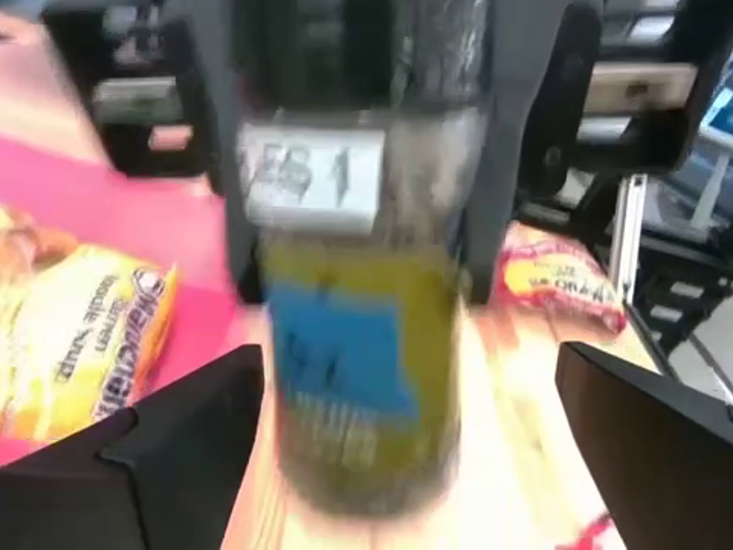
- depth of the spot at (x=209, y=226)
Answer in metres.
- 0.325 m.
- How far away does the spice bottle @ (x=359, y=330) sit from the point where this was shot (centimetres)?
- 8.3 cm.
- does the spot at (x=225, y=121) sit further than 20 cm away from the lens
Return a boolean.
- False
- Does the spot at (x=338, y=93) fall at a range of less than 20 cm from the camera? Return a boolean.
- True
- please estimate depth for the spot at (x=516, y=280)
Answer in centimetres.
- 42.6 cm.
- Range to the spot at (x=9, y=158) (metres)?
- 0.301 m.
